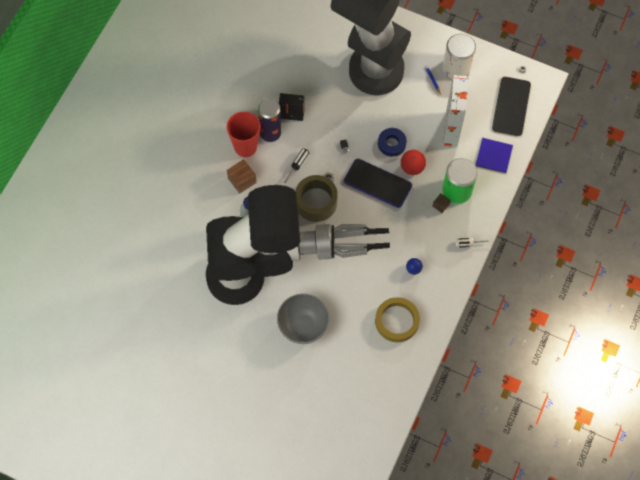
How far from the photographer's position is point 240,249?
2671 millimetres

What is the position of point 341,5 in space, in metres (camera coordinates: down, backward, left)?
(-0.514, -2.699, -0.047)

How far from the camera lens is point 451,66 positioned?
10.094ft

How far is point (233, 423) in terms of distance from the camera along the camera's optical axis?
278.8cm

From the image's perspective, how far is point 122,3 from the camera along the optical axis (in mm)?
3214

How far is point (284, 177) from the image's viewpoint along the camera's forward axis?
302.4 centimetres

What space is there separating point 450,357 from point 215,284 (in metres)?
1.14

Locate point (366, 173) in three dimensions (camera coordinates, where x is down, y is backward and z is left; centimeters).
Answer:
(-16.3, -302.1, -11.4)

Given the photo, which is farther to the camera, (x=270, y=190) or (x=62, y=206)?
(x=62, y=206)

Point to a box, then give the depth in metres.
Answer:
(455, 110), 2.889 metres

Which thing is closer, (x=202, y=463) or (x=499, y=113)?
(x=202, y=463)

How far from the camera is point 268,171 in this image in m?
3.03

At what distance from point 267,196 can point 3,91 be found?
2.254 feet

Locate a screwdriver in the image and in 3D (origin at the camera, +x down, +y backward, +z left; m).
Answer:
(298, 161), at (-0.192, -3.016, 0.053)

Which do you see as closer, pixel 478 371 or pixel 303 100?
pixel 303 100

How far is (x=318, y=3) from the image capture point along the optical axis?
3217 millimetres

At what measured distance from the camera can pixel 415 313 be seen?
2866 millimetres

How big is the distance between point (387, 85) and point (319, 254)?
56.2 centimetres

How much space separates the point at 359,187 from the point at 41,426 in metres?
0.94
